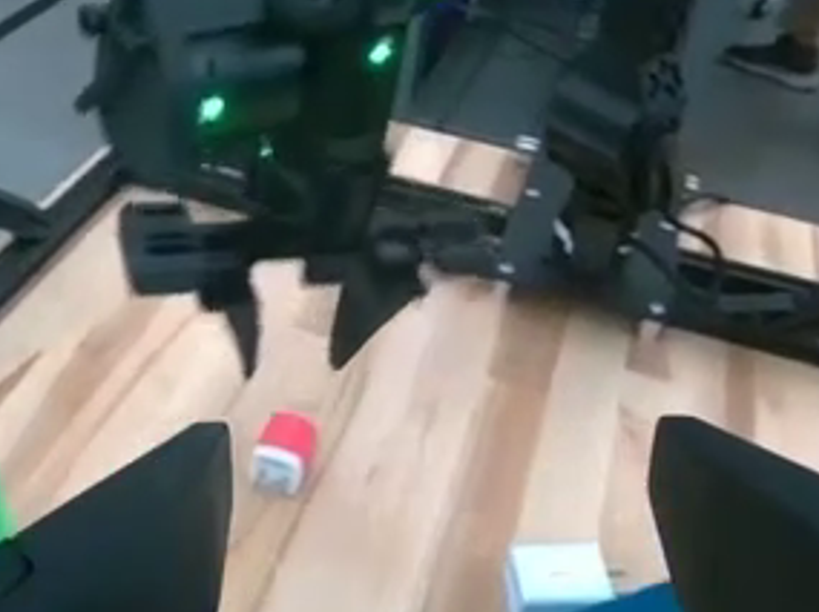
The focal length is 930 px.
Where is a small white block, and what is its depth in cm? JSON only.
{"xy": [556, 578], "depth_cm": 46.9}
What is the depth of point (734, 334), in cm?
66.4
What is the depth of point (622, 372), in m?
0.634
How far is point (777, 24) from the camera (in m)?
3.060
